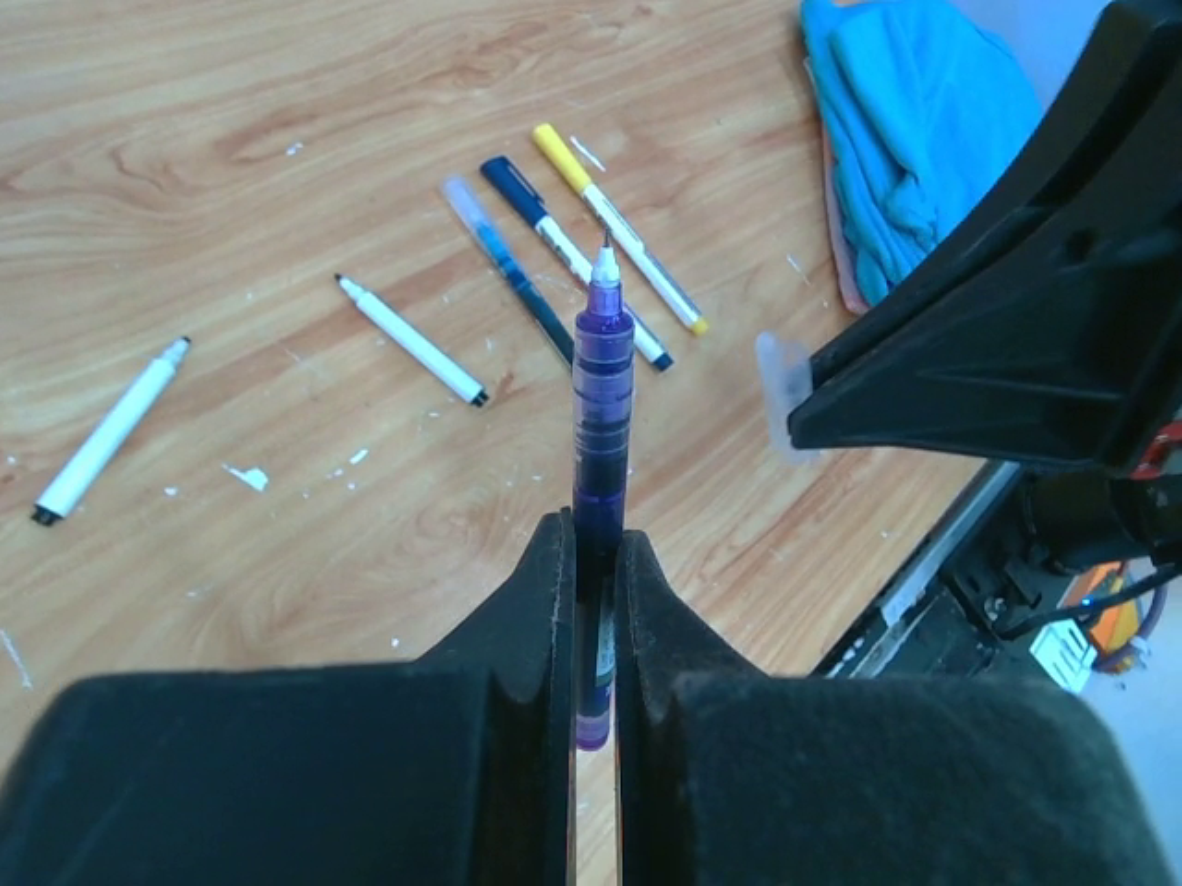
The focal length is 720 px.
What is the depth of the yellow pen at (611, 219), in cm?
38.7
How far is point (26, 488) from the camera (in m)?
0.252
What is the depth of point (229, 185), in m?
0.316
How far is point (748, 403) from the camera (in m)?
0.400
